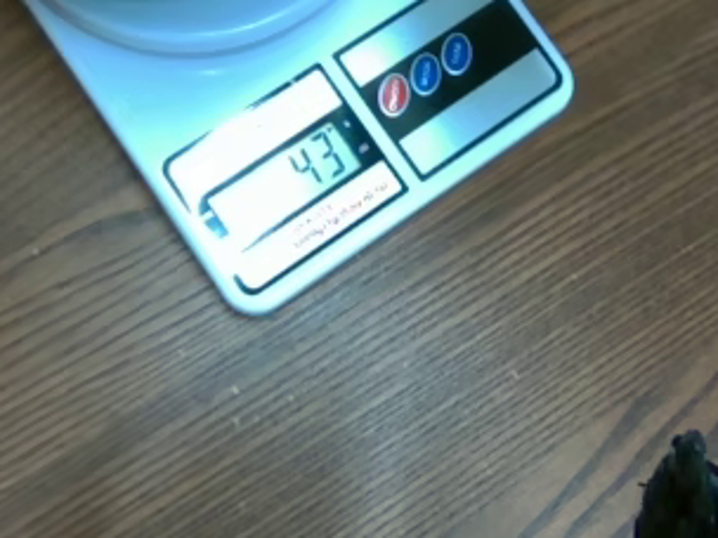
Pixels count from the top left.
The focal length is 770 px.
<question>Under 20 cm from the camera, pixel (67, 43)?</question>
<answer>No.</answer>
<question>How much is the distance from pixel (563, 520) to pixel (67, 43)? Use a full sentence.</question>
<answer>As the crow flies, pixel (563, 520) to pixel (67, 43) is 23.8 cm.</answer>
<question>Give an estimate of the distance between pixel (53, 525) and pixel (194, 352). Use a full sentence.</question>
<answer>Pixel (53, 525) and pixel (194, 352) are 7.3 cm apart.</answer>
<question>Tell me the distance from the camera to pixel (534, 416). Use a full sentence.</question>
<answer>Seen from the camera, pixel (534, 416) lies at a depth of 27.6 cm.</answer>
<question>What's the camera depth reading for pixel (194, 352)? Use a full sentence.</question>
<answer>The photo places pixel (194, 352) at a depth of 26.7 cm.</answer>
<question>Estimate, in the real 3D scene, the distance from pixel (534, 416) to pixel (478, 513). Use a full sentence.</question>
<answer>As the crow flies, pixel (534, 416) to pixel (478, 513) is 3.8 cm.</answer>
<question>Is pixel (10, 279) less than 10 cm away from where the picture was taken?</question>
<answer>No.</answer>
